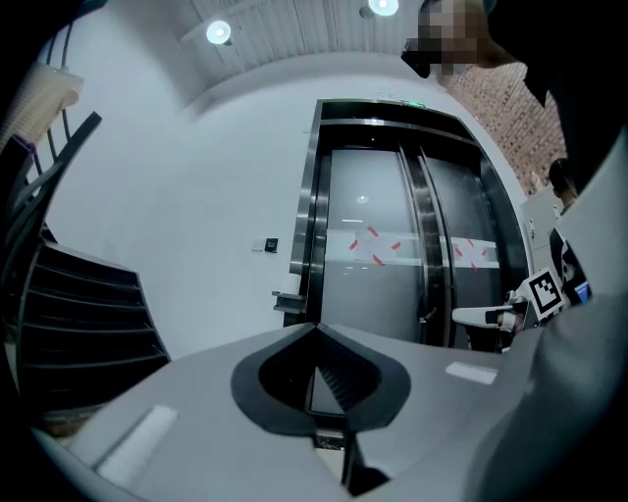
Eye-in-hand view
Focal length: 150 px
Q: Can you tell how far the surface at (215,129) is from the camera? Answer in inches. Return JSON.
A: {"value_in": 64.4}
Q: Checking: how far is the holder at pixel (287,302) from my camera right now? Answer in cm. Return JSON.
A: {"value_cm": 76.0}
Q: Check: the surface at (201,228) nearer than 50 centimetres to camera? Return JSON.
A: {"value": false}
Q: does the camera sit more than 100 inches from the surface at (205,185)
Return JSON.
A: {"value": false}
